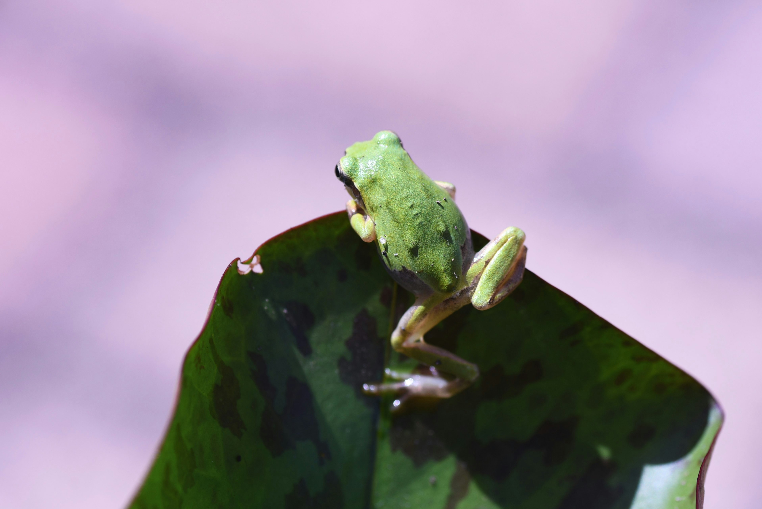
What's the z-distance of the green frog from the camera in inches? Answer: 5.7
From the image, estimate how long the green frog really is. [inches] Answer: 1.7
